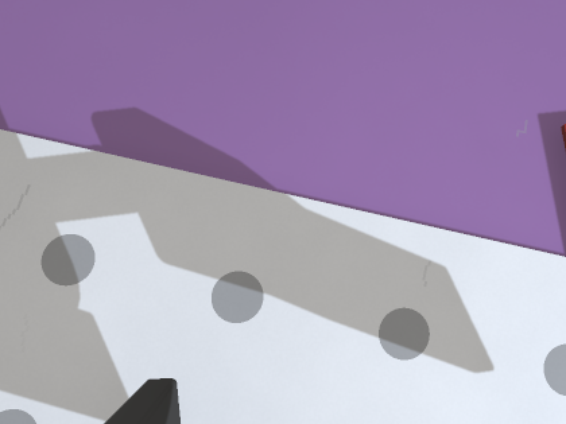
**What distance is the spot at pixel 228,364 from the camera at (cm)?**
16 cm or so.

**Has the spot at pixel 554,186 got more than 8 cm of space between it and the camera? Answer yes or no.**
yes

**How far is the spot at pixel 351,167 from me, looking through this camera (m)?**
Somewhere near 0.17 m.

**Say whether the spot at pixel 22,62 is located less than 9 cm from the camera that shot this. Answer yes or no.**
no

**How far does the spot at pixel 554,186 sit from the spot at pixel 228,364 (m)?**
Best guess: 0.10 m.

